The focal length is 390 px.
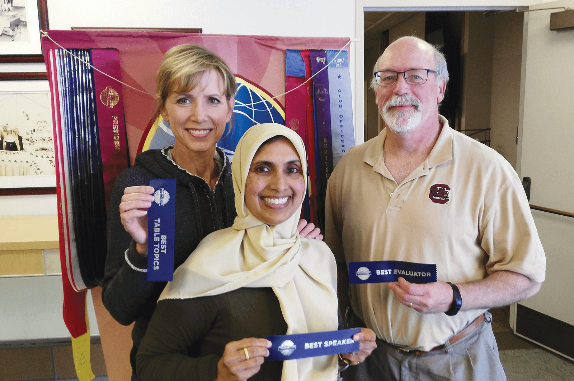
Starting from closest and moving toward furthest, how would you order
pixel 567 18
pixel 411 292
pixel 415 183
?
pixel 411 292
pixel 415 183
pixel 567 18

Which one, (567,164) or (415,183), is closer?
(415,183)

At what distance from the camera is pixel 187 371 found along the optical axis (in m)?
1.03

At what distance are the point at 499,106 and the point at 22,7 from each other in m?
5.24

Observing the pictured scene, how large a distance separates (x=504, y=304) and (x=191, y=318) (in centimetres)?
121

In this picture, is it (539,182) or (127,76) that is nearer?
(127,76)

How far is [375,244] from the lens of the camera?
164 centimetres

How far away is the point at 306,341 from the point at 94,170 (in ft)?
4.17

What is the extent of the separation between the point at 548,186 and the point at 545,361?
139 centimetres

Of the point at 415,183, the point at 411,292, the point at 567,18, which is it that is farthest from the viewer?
the point at 567,18

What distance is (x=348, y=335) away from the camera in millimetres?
1108

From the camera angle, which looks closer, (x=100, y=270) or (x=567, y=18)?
(x=100, y=270)

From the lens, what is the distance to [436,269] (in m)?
1.27

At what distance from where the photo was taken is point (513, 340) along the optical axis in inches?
136

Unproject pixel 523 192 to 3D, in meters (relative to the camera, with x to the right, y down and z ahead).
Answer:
(0.94, 0.01, 1.56)

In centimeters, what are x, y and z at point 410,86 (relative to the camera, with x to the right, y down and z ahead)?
(52, -44, 167)

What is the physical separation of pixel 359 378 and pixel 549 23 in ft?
9.73

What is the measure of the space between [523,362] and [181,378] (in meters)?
3.11

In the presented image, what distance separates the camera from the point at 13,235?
2.49 meters

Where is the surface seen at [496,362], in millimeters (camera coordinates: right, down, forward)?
(855, 703, 1610)

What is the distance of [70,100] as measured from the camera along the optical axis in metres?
1.74

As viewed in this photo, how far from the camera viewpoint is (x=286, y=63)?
6.65 ft

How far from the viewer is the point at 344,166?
1867mm
